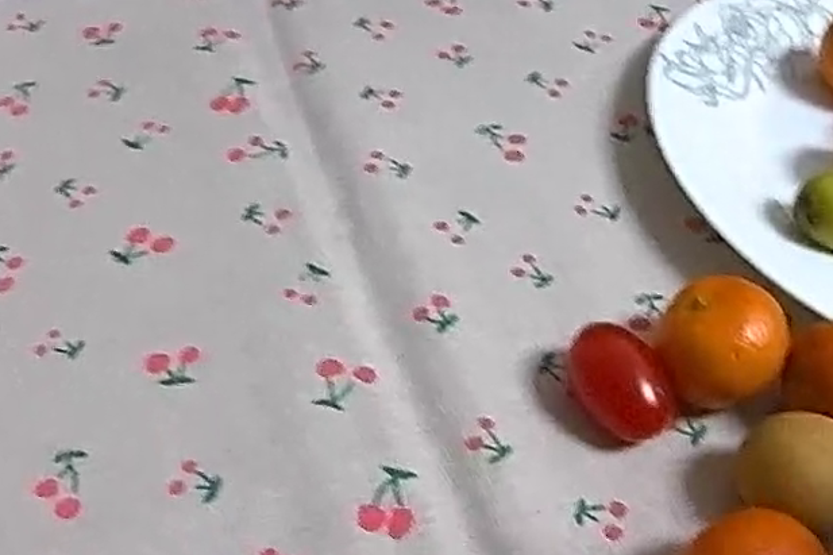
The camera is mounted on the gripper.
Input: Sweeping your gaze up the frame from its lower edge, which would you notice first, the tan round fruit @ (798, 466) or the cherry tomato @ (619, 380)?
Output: the tan round fruit
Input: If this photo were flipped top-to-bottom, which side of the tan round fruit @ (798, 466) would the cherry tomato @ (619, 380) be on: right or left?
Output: left
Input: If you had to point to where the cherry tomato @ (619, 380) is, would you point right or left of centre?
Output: right
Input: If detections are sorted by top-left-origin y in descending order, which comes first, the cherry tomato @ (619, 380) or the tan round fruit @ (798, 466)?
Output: the tan round fruit
